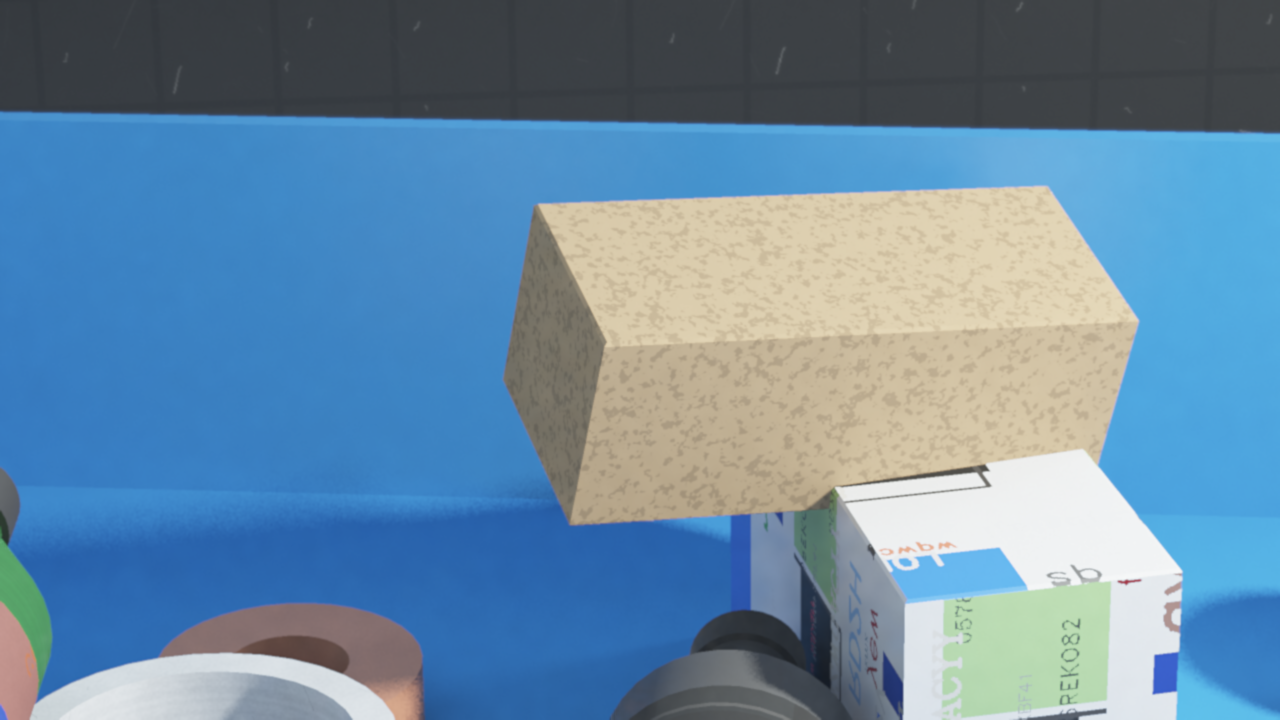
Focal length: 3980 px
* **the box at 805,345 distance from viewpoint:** 94.6 centimetres.
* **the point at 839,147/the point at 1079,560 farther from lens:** The point at 839,147.
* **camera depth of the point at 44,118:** 115.3 centimetres.
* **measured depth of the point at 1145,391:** 115.4 centimetres.
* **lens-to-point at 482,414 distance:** 117.6 centimetres.
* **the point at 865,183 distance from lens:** 113.7 centimetres.
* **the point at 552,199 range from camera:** 114.7 centimetres.
